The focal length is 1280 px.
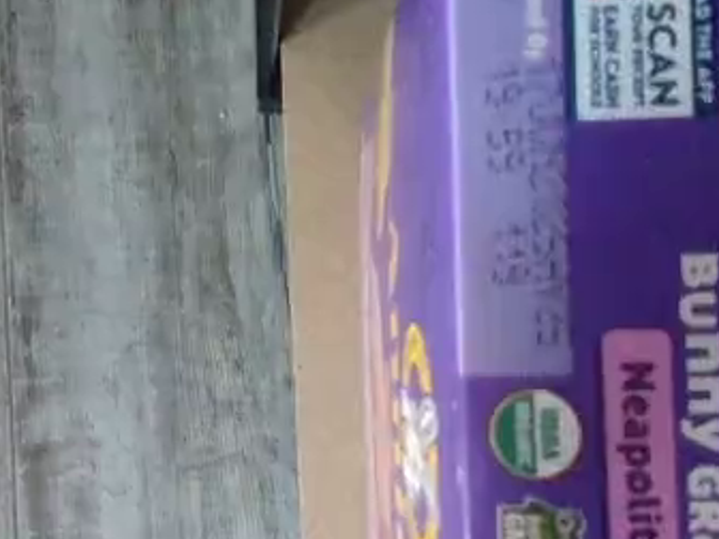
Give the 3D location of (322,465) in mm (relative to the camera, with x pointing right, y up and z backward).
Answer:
(-10, -52, -344)

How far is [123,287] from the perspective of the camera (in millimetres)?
410

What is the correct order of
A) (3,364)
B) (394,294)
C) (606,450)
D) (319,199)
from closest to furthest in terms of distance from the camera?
(606,450)
(394,294)
(319,199)
(3,364)

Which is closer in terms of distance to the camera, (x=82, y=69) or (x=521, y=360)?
(x=521, y=360)

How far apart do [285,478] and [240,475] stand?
1.4cm

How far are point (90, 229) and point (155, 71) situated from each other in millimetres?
56

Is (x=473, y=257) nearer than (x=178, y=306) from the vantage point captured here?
Yes

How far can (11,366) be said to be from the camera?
405 mm

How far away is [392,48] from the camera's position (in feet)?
0.695

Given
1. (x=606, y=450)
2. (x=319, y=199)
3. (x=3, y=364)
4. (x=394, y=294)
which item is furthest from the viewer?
(x=3, y=364)

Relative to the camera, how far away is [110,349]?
0.408 m

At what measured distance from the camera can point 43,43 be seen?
16.18 inches

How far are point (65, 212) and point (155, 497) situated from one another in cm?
9.6

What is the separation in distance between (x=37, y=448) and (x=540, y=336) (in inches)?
11.51

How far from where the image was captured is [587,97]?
0.144 m

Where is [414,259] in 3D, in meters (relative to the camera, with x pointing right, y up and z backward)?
(0.007, 0.001, -0.175)

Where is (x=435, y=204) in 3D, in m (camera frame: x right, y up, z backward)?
(0.009, 0.008, -0.156)

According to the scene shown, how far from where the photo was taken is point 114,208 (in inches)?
16.17

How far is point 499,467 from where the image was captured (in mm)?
143

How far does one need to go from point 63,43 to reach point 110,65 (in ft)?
0.055

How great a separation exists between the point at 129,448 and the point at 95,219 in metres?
0.074

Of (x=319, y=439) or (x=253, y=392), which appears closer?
(x=319, y=439)

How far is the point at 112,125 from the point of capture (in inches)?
16.22
